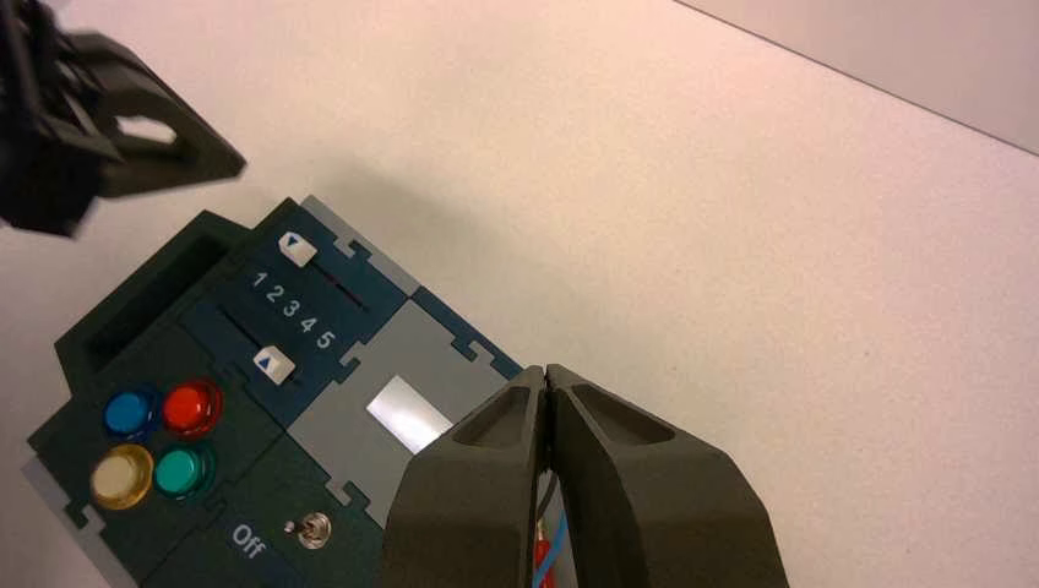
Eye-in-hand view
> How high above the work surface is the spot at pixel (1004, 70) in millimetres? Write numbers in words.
forty-two millimetres
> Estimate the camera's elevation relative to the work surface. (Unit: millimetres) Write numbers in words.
three hundred seventy-one millimetres
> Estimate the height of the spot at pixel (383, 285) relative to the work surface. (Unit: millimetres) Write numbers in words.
eighty-seven millimetres
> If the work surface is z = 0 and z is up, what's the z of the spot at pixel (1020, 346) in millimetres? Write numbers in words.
zero millimetres
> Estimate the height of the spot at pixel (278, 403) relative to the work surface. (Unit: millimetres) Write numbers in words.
eighty-eight millimetres
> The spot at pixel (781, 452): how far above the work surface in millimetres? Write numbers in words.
zero millimetres
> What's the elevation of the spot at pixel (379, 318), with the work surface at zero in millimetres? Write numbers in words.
eighty-seven millimetres
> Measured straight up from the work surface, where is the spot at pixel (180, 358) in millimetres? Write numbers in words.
ninety millimetres
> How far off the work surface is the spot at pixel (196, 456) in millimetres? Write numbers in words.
ninety-five millimetres
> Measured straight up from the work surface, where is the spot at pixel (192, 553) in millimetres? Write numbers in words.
eighty-nine millimetres
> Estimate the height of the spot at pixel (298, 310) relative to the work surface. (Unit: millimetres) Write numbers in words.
eighty-eight millimetres
